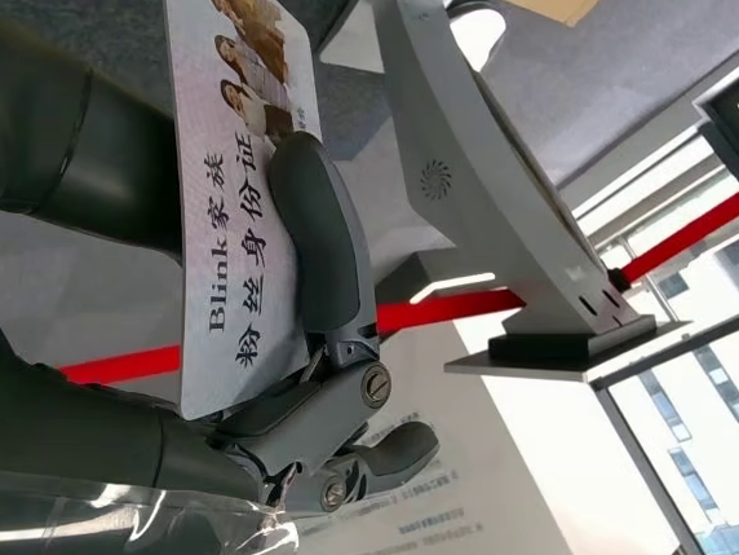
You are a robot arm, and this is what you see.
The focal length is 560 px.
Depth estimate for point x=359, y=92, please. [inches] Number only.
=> 68.8
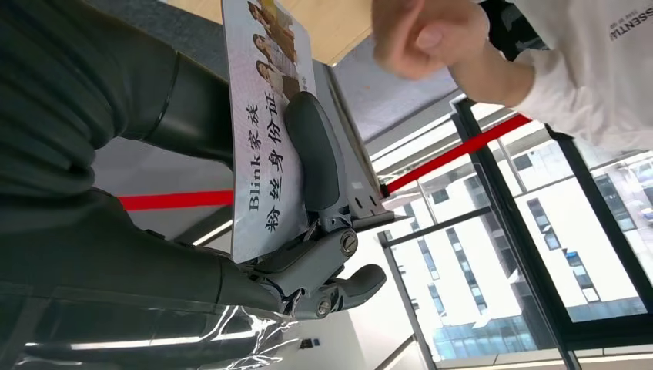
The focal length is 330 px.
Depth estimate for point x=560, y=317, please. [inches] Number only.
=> 110.5
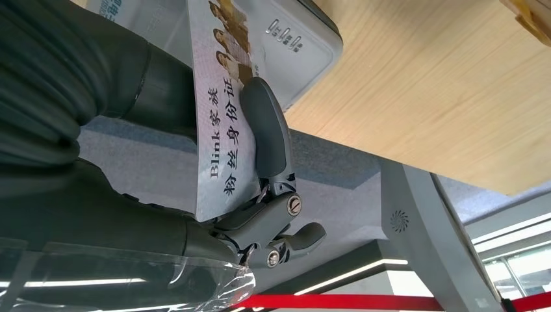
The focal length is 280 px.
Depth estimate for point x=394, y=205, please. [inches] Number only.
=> 47.7
